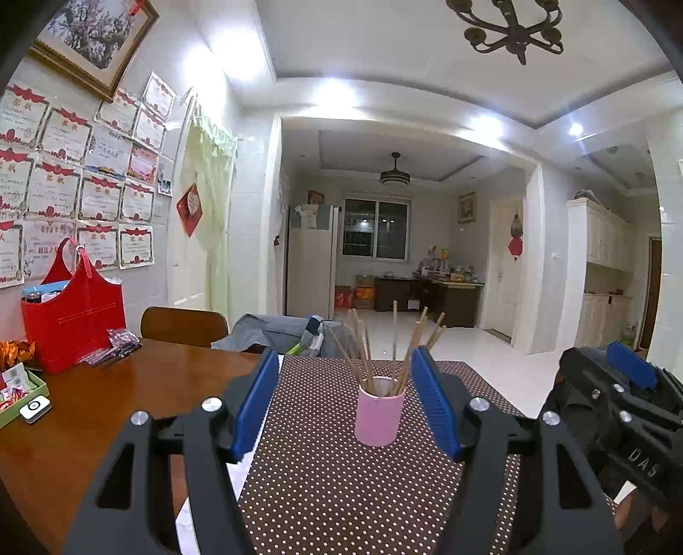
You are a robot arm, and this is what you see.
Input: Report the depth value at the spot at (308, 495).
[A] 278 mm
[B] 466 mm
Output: A
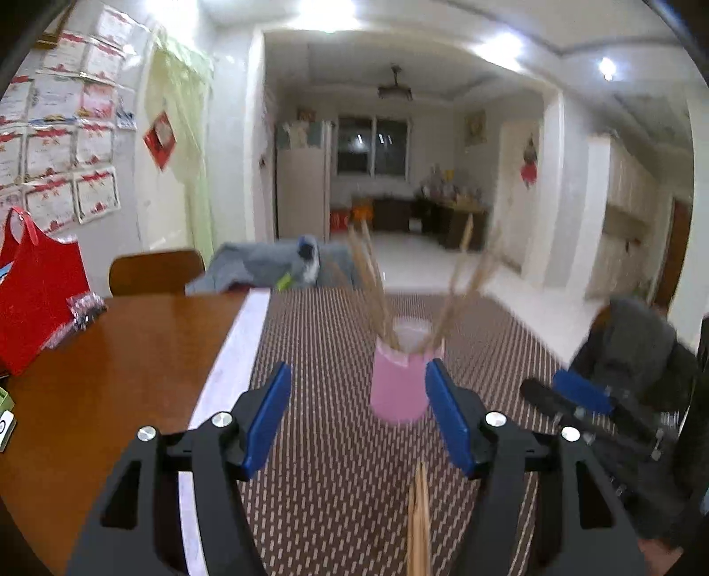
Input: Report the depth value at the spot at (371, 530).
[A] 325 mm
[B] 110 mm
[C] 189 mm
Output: C
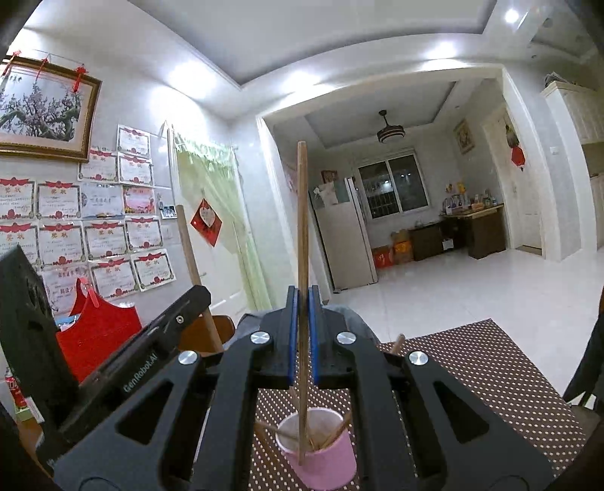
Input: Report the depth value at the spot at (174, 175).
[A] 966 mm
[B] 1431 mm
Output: B
